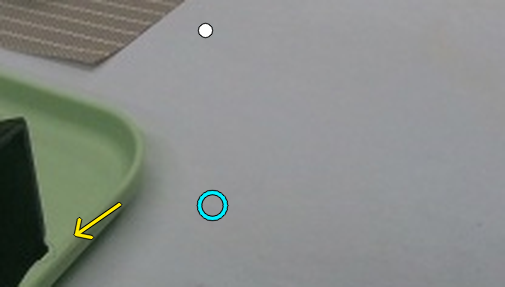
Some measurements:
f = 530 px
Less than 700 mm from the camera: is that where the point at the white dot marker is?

Yes.

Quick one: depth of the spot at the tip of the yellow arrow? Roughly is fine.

160 mm.

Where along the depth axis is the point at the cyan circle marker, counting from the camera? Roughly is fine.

186 mm.

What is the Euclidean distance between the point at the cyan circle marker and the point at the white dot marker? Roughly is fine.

129 mm.

